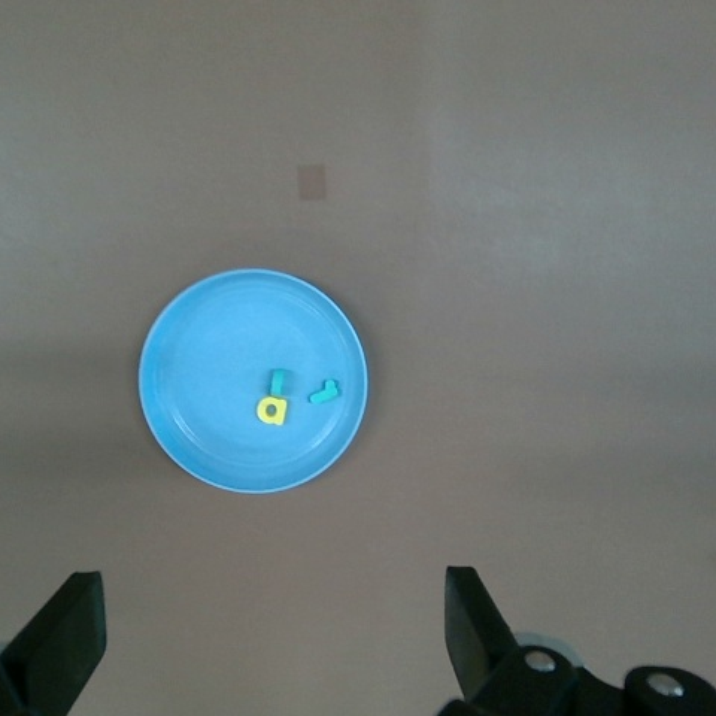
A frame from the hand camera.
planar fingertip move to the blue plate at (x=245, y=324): 5 cm left, then 7 cm up
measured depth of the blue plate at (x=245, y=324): 51 cm
